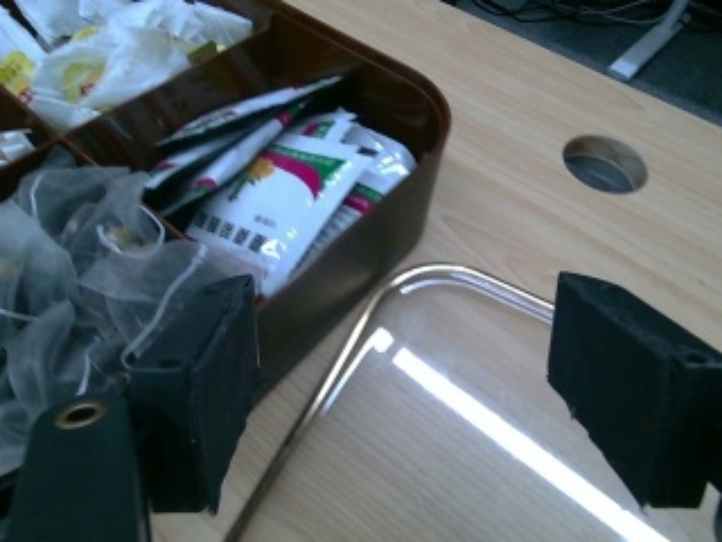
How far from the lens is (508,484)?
0.609ft

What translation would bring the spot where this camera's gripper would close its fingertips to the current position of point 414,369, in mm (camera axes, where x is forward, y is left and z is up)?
(98, -14, -35)

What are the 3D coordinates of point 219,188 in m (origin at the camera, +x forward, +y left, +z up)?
(0.213, 0.061, 0.036)

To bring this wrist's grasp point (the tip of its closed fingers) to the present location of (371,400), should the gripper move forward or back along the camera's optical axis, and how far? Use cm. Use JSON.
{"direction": "forward", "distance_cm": 8.9}

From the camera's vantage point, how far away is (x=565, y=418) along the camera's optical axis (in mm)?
201

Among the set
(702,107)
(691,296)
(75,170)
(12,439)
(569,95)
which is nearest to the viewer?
(12,439)

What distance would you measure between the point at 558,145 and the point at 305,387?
210 mm

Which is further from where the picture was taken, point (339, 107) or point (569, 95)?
point (569, 95)

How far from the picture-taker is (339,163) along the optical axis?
0.662 feet

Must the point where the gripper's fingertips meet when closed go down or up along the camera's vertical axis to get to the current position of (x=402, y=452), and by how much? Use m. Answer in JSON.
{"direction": "down", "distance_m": 0.064}

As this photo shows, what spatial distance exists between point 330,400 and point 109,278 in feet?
0.312

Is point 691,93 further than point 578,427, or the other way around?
point 691,93

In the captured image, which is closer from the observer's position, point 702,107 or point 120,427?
point 120,427

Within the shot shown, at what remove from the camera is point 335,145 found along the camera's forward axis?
21.2cm

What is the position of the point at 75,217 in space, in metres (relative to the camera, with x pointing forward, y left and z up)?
(0.175, 0.102, 0.019)

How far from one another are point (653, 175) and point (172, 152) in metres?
0.266

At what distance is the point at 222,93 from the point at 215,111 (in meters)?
0.014

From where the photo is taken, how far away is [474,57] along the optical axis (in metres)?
0.345

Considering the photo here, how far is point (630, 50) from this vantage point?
1.483 meters

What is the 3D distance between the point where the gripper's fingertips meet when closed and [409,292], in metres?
0.120

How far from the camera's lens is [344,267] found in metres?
0.187

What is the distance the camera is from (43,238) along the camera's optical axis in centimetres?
16.7

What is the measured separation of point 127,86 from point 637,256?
26.6cm

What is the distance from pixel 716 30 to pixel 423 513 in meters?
1.984

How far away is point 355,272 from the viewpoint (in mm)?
198

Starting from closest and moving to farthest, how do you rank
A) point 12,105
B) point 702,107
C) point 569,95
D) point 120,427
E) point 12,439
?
point 120,427, point 12,439, point 12,105, point 569,95, point 702,107

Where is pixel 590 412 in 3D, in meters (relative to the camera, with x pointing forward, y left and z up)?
(0.086, -0.040, -0.025)
